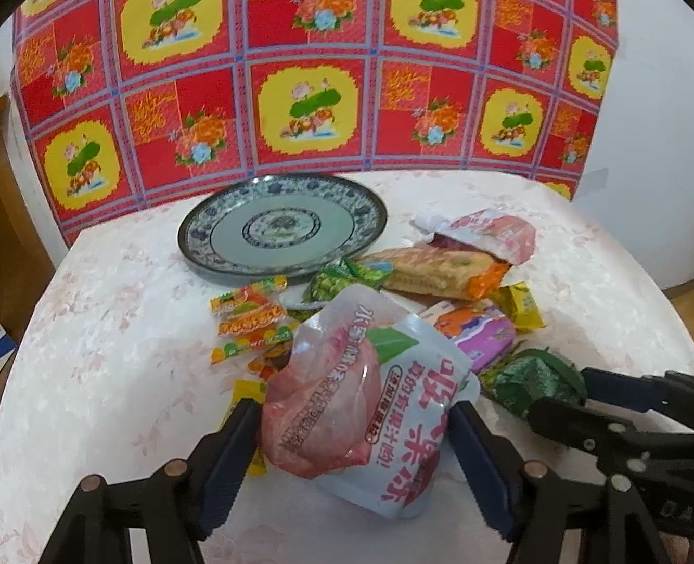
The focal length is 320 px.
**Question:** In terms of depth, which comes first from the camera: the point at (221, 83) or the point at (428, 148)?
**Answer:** The point at (221, 83) is nearer the lens.

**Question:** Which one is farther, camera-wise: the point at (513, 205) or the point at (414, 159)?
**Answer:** the point at (414, 159)

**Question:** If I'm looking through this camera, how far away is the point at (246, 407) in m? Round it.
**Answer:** It's 0.10 m away.

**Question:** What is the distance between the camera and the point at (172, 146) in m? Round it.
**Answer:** About 0.31 m.

